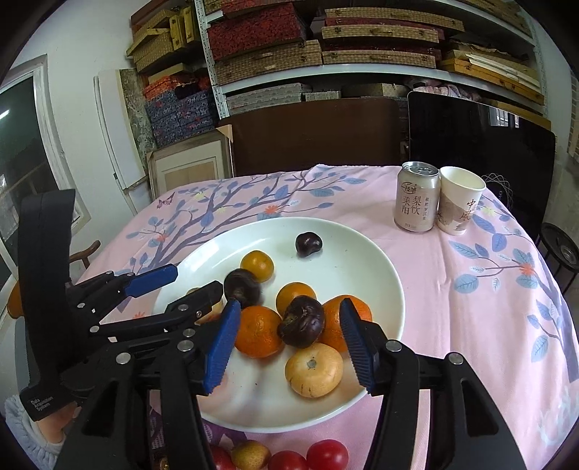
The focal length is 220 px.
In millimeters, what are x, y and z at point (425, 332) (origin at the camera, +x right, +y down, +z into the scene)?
(129, 82, 174)

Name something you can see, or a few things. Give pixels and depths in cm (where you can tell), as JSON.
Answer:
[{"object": "white plate", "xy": [362, 253], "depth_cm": 24.4}, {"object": "small yellow fruit", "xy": [250, 453]}, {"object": "paper cup", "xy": [460, 201], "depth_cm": 22.6}, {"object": "drink can", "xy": [417, 201], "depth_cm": 25.7}, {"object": "orange", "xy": [259, 331], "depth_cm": 16.5}, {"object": "pink cloth", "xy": [470, 289], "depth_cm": 18.8}]

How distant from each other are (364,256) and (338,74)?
1.008 metres

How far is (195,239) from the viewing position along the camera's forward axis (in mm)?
356

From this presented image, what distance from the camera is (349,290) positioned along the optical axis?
228 mm

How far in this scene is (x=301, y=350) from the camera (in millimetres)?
153

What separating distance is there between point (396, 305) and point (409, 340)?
0.040 meters

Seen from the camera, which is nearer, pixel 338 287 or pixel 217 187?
pixel 338 287

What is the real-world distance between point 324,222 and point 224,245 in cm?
13.5

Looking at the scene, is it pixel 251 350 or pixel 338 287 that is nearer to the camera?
pixel 251 350

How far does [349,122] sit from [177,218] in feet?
2.772

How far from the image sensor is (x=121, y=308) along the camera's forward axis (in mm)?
259

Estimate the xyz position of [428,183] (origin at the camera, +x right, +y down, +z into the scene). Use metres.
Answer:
(0.177, -0.081, 0.240)

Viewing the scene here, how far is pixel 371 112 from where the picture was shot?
2.700ft

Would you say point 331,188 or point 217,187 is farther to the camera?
point 217,187

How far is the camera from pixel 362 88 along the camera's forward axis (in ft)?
2.797

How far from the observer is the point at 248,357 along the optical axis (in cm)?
18.4

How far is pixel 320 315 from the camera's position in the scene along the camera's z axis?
15.4 cm
